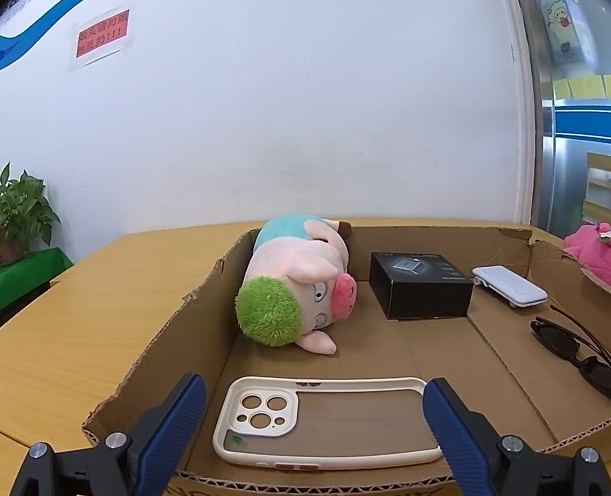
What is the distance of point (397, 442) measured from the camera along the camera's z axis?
15.5 centimetres

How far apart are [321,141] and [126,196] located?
24.29 inches

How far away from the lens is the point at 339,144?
810mm

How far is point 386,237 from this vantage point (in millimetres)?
397

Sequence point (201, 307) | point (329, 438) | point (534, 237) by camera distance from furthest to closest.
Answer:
point (534, 237) > point (201, 307) > point (329, 438)

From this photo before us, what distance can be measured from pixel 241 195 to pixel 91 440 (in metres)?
0.811

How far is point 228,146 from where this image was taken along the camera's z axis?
80.8 centimetres

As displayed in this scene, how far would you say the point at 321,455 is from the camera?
0.150m

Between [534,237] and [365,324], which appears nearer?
[365,324]

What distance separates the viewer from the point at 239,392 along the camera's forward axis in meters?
0.203

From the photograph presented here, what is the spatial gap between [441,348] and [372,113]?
712 mm

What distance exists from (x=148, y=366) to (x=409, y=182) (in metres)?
0.842

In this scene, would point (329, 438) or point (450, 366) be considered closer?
point (329, 438)

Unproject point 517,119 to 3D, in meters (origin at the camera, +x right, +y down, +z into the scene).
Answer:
(0.682, -0.457, 0.760)

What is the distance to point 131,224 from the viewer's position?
86.7 cm

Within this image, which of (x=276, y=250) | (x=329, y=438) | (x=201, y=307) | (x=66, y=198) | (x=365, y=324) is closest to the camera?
(x=329, y=438)

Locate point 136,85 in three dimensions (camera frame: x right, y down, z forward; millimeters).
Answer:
(-513, -520, 736)

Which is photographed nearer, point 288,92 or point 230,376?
point 230,376

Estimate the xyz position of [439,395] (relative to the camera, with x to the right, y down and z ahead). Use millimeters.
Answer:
(45, 48, 85)

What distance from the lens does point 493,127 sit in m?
0.775

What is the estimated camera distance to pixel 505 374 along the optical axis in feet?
0.669

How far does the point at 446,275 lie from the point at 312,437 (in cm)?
23.1

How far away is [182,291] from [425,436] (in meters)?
0.371
